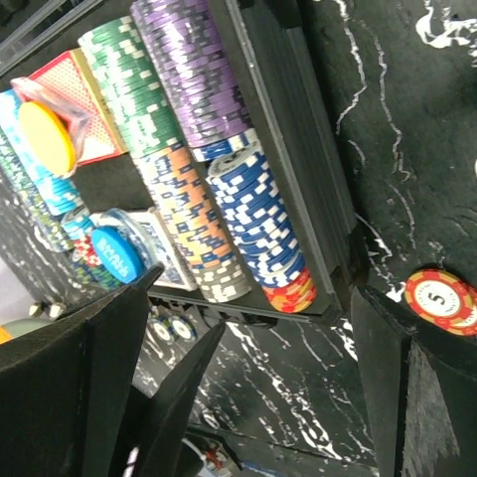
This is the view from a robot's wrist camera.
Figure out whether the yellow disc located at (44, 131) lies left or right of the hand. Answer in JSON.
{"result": "left"}
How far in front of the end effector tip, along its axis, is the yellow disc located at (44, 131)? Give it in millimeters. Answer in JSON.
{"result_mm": 154}
